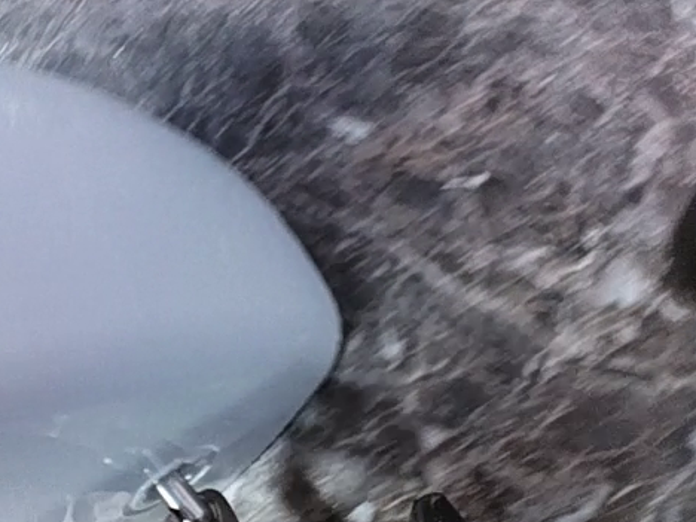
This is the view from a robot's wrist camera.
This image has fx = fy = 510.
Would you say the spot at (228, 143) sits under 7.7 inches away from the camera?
Yep
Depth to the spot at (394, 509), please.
4.1 inches
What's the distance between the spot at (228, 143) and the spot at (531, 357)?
3.4 inches
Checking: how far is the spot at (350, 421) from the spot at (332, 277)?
1.3 inches
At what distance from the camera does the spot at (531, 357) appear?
3.9 inches
